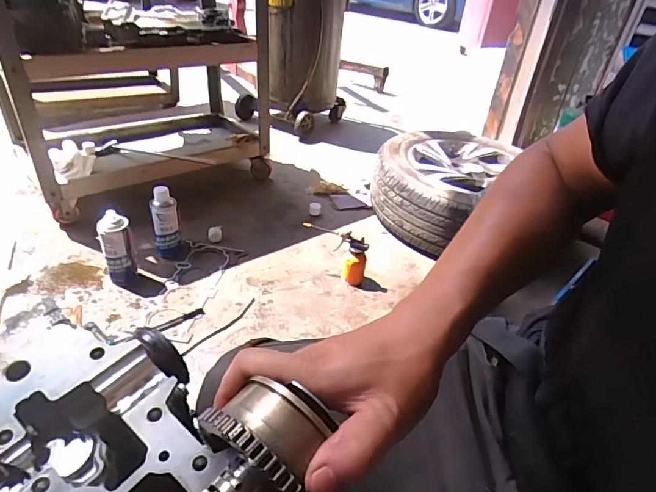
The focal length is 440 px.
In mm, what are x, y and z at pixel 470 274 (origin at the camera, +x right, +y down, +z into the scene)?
(104, 21, 320)

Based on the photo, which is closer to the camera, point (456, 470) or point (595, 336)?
point (595, 336)

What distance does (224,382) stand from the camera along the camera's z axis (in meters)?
0.264

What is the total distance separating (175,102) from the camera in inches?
97.44

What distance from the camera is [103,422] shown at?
0.896 ft

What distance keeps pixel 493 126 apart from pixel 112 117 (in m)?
1.857

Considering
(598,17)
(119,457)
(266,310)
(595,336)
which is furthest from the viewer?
(598,17)

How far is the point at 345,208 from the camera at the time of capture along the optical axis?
1562 mm

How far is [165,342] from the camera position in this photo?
0.605 m

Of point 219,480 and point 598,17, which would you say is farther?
point 598,17

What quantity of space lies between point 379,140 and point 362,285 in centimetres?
137.3

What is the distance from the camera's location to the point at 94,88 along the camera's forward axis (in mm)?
2384

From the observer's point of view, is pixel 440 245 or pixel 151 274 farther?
pixel 440 245

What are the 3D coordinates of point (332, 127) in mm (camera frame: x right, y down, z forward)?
(26, -597, 2237)

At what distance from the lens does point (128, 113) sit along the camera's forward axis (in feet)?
7.428

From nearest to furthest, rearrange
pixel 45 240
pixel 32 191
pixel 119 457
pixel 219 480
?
pixel 219 480
pixel 119 457
pixel 45 240
pixel 32 191

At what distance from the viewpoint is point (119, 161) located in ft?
4.937

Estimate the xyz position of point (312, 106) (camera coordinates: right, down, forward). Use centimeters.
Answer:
(-7.3, -65.7, 208.7)

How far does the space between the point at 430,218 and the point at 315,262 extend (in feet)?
1.184

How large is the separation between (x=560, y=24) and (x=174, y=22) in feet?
5.001

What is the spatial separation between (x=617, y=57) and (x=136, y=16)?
5.661 feet

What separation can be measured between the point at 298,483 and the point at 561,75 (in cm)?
213.7

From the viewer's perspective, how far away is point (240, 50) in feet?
4.307
